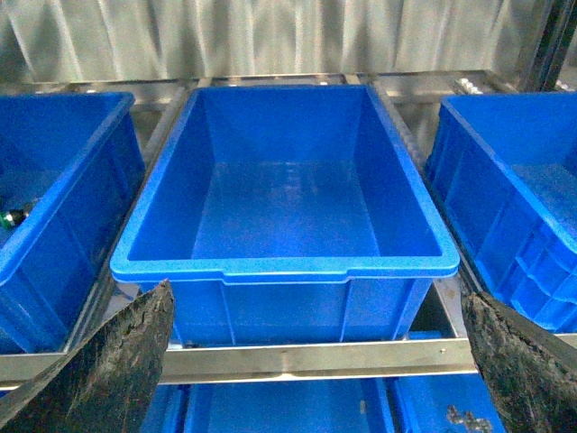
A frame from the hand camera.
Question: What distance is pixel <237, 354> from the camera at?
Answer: 40.9 cm

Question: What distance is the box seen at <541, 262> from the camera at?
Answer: 40.7 cm

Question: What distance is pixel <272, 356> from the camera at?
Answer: 41.0 cm

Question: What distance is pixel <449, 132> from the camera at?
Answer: 63.5 cm

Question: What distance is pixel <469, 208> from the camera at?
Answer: 56.8 cm

